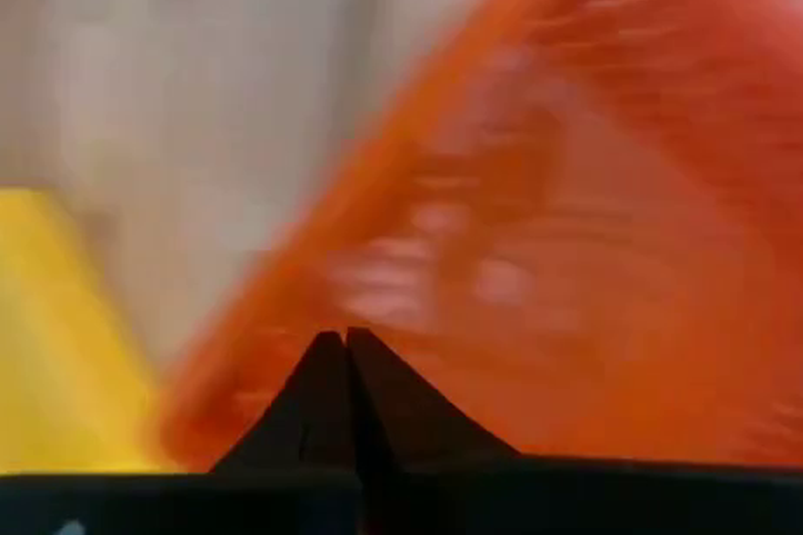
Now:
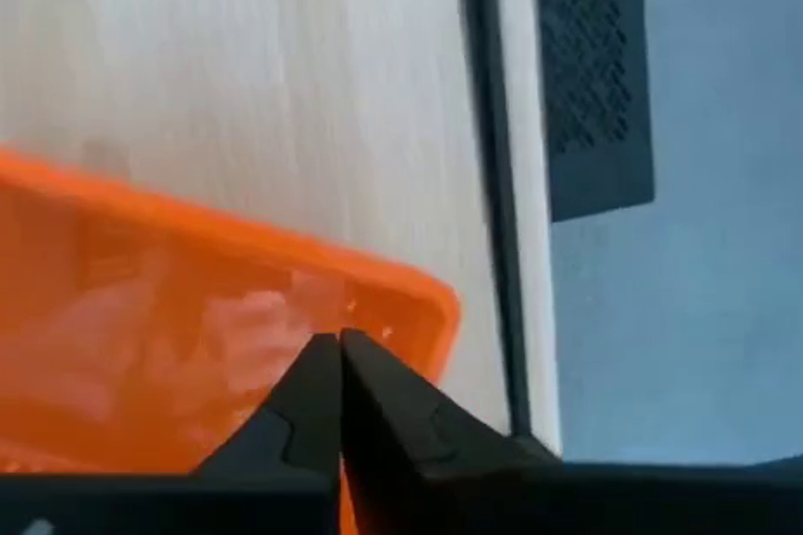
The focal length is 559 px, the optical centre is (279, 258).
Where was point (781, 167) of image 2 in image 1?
out of view
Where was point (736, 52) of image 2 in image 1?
out of view
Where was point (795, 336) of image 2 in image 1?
out of view
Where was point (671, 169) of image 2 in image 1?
out of view
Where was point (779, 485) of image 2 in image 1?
on the gripper
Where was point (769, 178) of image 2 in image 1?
out of view
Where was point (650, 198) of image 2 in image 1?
out of view
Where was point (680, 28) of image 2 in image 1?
out of view
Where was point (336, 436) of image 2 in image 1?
on the gripper
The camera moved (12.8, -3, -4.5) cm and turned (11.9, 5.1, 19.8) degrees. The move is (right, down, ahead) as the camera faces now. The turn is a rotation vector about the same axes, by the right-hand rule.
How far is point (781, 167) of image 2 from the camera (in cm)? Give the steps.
In image 1: out of view, so can't triangulate
Depth by eye ~ 121.0 cm
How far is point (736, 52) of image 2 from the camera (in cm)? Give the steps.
In image 1: out of view, so can't triangulate
Depth by eye ~ 114.9 cm
